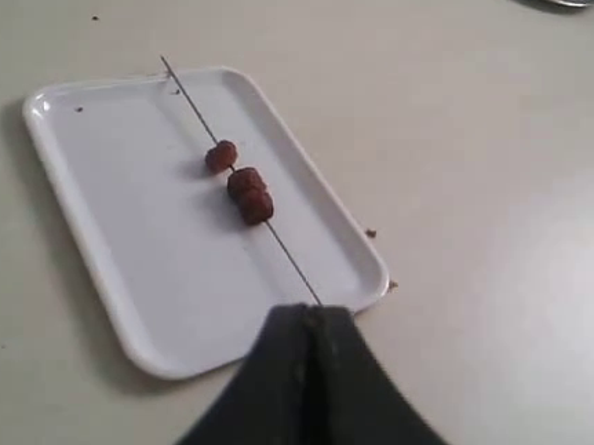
The surface at 77,291 has a depth from the camera of 16.7 inches.
From the lens, the surface at 258,203 is about 19.0 inches away.
From the look of it, the surface at 7,101 is 20.0 inches from the camera.
